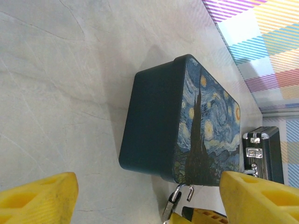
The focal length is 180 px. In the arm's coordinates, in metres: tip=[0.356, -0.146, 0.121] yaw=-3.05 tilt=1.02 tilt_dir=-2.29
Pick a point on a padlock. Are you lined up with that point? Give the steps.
Padlock: pixel (172, 205)
Going straight down, the gripper lands at: (58, 166)
Error right in the picture ≈ 0.142 m
Error up in the picture ≈ -0.061 m
Picture right, in the arm's axes = (cos(yaw), sin(yaw)) = (cos(-3.05), sin(-3.05)) = (-0.996, -0.091)
Picture up, in the arm's axes = (-sin(yaw), cos(yaw)) = (0.091, -0.996)
Move = error right × picture right + error up × picture up = 0.142 × (-0.996, -0.091) + (-0.061) × (0.091, -0.996) = (-0.147, 0.048) m
New position = tip + move = (0.356, -0.146) + (-0.147, 0.048) = (0.209, -0.098) m
Length of the move = √((-0.147)² + 0.048²) = 0.155 m
Lined up (within 0.02 m)? 0.155 ≥ 0.02, so no
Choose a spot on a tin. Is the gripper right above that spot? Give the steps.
Tin: pixel (154, 121)
Going straight down, the gripper lands at: (58, 166)
Error right in the picture ≈ 0.069 m
Error up in the picture ≈ 0.041 m
Picture right, in the arm's axes = (cos(yaw), sin(yaw)) = (cos(-3.05), sin(-3.05)) = (-0.996, -0.091)
Picture up, in the arm's axes = (-sin(yaw), cos(yaw)) = (0.091, -0.996)
Move = error right × picture right + error up × picture up = 0.069 × (-0.996, -0.091) + 0.041 × (0.091, -0.996) = (-0.065, -0.047) m
New position = tip + move = (0.356, -0.146) + (-0.065, -0.047) = (0.291, -0.193) m
Length of the move = √((-0.065)² + (-0.047)²) = 0.080 m
Lined up (within 0.02 m)? 0.080 ≥ 0.02, so no
